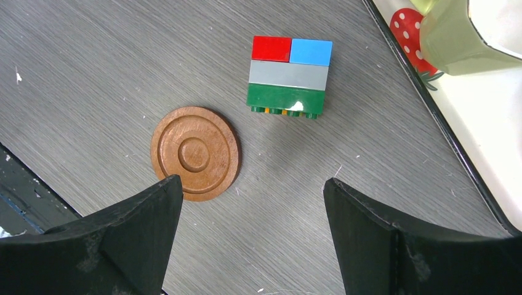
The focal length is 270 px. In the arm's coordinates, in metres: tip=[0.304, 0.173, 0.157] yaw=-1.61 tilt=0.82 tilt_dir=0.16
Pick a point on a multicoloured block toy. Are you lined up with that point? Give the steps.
Multicoloured block toy: pixel (290, 61)
Going straight down, the gripper lands at: (281, 157)
Gap right in the picture ≈ 0.015 m
Gap up in the picture ≈ 0.085 m
Picture right, in the arm's axes = (cos(yaw), sin(yaw)) = (cos(-1.61), sin(-1.61)) = (-0.039, -0.999)
Picture up, in the arm's axes = (-sin(yaw), cos(yaw)) = (0.999, -0.039)
Move = gap right · picture right + gap up · picture up = 0.015 · (-0.039, -0.999) + 0.085 · (0.999, -0.039) = (0.084, -0.018) m
Target = tip + move = (0.304, 0.173) + (0.084, -0.018) = (0.388, 0.155) m
Distance to move = √(0.084² + (-0.018)²) = 0.086 m
Lined up (within 0.02 m)? 0.086 ≥ 0.02, so no
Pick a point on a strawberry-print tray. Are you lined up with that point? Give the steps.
Strawberry-print tray: pixel (473, 101)
Going straight down, the gripper lands at: (281, 157)
Gap right in the picture ≈ 0.178 m
Gap up in the picture ≈ 0.055 m
Picture right, in the arm's axes = (cos(yaw), sin(yaw)) = (cos(-1.61), sin(-1.61)) = (-0.039, -0.999)
Picture up, in the arm's axes = (-sin(yaw), cos(yaw)) = (0.999, -0.039)
Move = gap right · picture right + gap up · picture up = 0.178 · (-0.039, -0.999) + 0.055 · (0.999, -0.039) = (0.048, -0.180) m
Target = tip + move = (0.304, 0.173) + (0.048, -0.180) = (0.352, -0.007) m
Distance to move = √(0.048² + (-0.180)²) = 0.186 m
Lined up (within 0.02 m)? 0.186 ≥ 0.02, so no
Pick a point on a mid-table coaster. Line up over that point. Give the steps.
Mid-table coaster: pixel (194, 145)
Going straight down, the gripper lands at: (281, 157)
Gap right in the picture ≈ -0.099 m
Gap up in the picture ≈ 0.011 m
Picture right, in the arm's axes = (cos(yaw), sin(yaw)) = (cos(-1.61), sin(-1.61)) = (-0.039, -0.999)
Picture up, in the arm's axes = (-sin(yaw), cos(yaw)) = (0.999, -0.039)
Move = gap right · picture right + gap up · picture up = -0.099 · (-0.039, -0.999) + 0.011 · (0.999, -0.039) = (0.015, 0.098) m
Target = tip + move = (0.304, 0.173) + (0.015, 0.098) = (0.319, 0.271) m
Distance to move = √(0.015² + 0.098²) = 0.099 m
Lined up before moving (within 0.02 m)? 0.099 ≥ 0.02, so no
